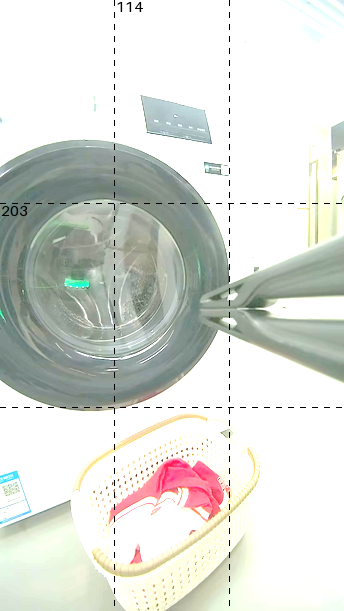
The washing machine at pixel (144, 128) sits 18.1 inches from the camera.
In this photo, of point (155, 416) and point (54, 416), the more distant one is point (155, 416).
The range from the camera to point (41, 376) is 15.1 inches.
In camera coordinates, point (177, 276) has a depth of 19.8 inches.
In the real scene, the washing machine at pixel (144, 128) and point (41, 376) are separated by 20.0 inches, point to point.
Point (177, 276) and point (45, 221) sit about 10.3 inches from each other.
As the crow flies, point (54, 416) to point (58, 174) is 16.6 inches.
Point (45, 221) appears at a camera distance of 15.3 inches.
